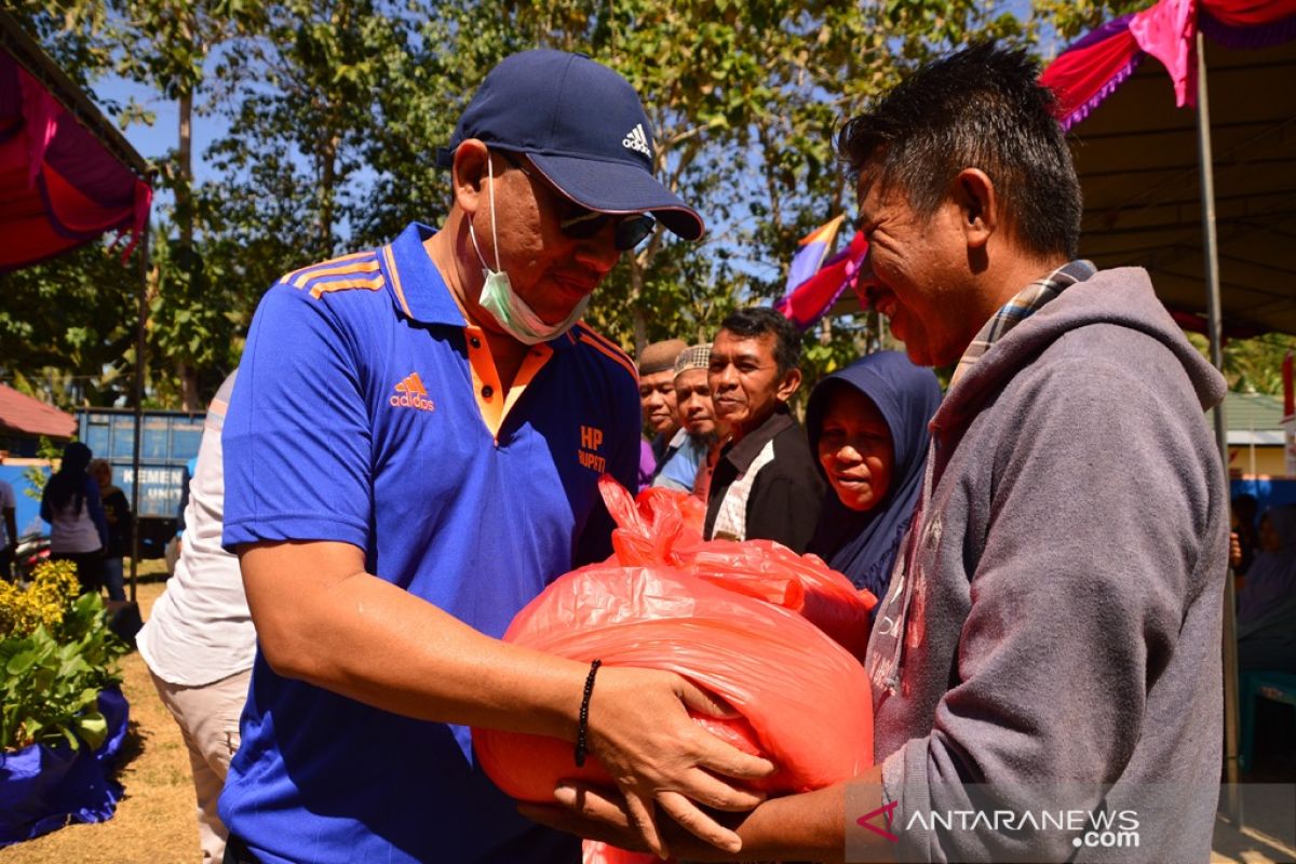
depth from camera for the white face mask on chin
roughly 126 centimetres

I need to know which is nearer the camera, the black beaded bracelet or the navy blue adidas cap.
the black beaded bracelet

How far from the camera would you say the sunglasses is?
roughly 124 centimetres

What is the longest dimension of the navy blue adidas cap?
roughly 25 centimetres

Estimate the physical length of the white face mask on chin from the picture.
roughly 19 centimetres

